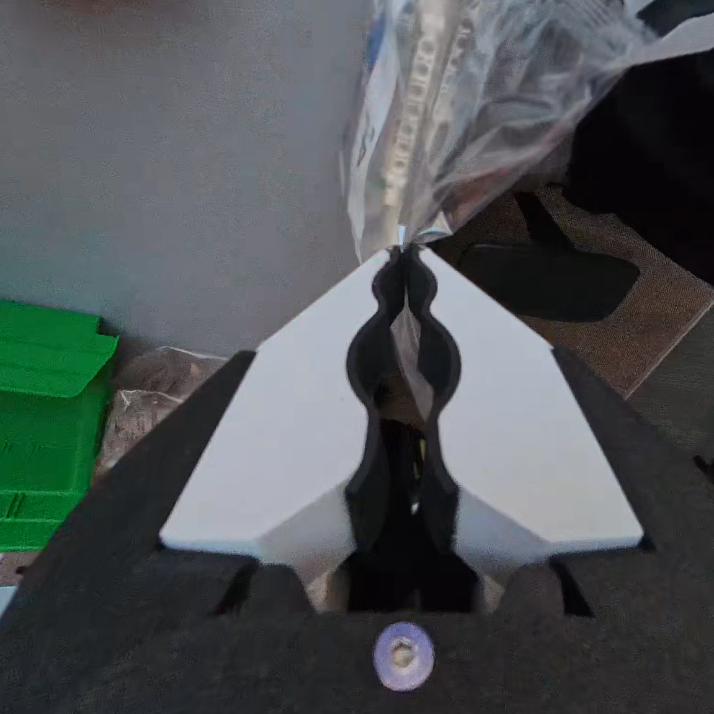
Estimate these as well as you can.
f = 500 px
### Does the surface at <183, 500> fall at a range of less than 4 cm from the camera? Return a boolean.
False

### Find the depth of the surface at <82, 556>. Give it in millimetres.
69

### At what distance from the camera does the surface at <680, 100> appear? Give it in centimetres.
36.5

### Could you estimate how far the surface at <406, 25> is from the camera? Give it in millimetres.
119

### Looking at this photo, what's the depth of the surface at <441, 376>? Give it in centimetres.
10.5

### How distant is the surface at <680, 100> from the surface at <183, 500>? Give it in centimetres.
47.2

